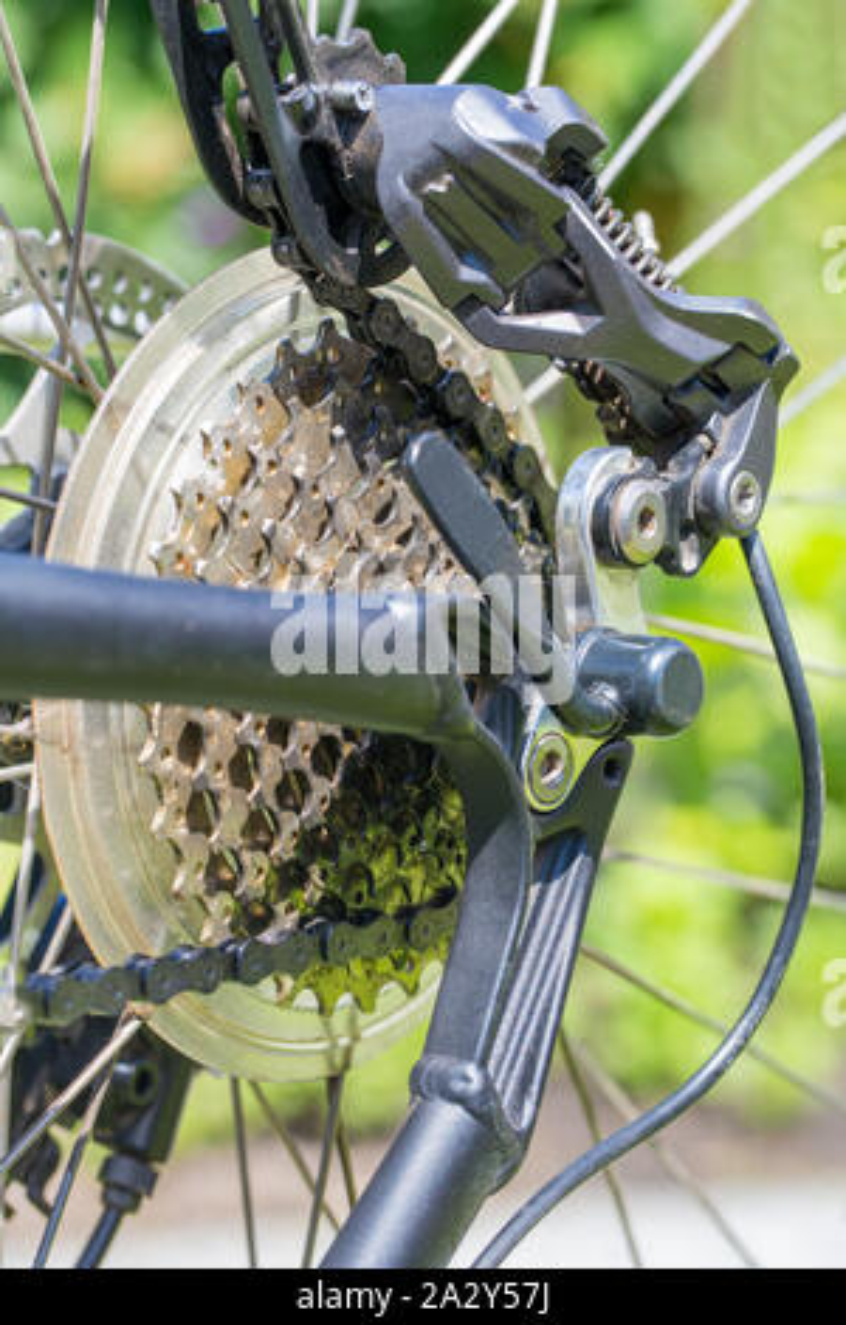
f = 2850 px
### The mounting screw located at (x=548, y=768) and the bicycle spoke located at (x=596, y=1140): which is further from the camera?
bicycle spoke

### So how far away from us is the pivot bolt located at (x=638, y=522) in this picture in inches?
17.8

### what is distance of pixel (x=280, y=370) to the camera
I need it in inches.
18.4

